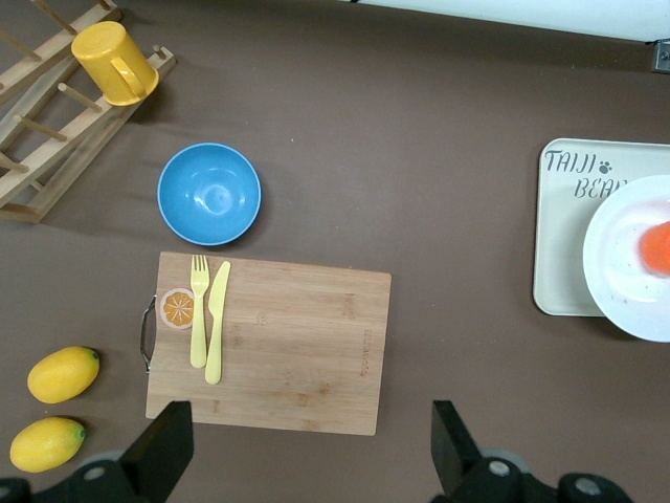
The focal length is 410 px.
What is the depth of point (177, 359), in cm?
57.2
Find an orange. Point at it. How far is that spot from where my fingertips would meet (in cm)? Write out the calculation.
Where the fingertips would meet: pixel (312, 409), depth ≈ 16.4 cm
Orange: pixel (175, 309), depth ≈ 56.8 cm
Forward = object depth − fingertip depth = 56.8 − 16.4 = 40.4 cm
Right of the fingertips ≈ -21.9 cm
Down from the fingertips ≈ 1.3 cm
Total distance = √(forward² + right² + down²) = √(40.4² + (-21.9)² + 1.3²) = 46.0 cm
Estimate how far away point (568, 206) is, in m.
0.612
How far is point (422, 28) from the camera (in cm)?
60.0
